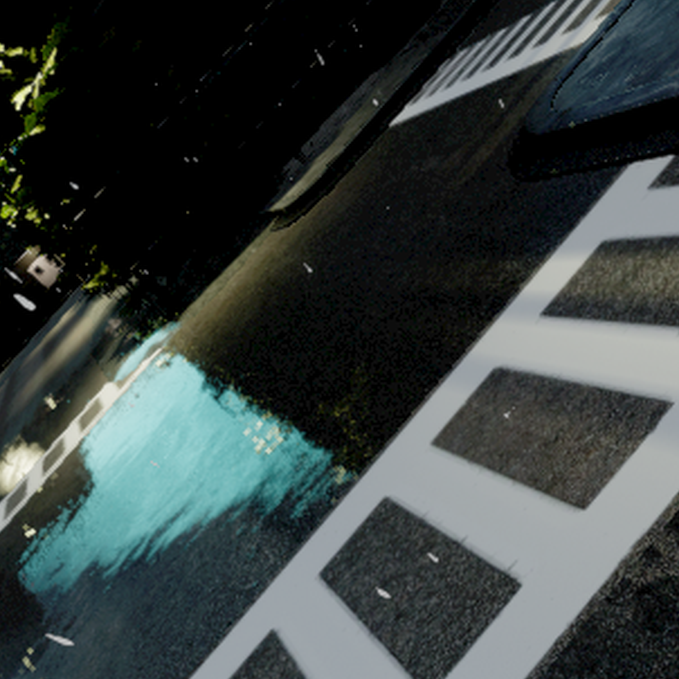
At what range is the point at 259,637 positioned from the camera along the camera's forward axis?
5.46 metres

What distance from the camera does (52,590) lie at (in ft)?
33.6

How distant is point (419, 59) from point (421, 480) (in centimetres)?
1385

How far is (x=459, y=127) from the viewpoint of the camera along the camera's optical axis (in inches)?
475

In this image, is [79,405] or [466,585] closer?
[466,585]

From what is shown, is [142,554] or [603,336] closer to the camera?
[603,336]

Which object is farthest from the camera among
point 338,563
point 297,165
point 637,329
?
point 297,165

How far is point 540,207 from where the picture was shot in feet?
25.1

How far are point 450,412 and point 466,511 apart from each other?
4.12ft

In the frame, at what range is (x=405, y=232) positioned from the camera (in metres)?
10.2

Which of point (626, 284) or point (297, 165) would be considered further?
point (297, 165)

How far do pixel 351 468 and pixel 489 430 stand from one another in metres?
1.55

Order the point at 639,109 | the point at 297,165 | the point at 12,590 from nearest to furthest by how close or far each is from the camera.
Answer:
the point at 639,109
the point at 12,590
the point at 297,165

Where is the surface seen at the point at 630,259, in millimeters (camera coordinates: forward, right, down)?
(5761, 2231, -554)

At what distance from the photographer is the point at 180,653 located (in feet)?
20.2

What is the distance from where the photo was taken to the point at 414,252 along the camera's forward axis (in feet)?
30.8

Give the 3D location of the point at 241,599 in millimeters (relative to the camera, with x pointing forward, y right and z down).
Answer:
(6112, -882, 2337)

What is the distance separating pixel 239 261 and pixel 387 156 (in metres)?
4.79

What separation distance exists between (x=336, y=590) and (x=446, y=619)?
1253 millimetres

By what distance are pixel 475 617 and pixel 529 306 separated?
3.08m

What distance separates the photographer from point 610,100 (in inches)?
298

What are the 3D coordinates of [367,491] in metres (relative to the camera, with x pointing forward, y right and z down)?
(5.96, 0.23, 1.31)

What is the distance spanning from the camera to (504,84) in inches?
470
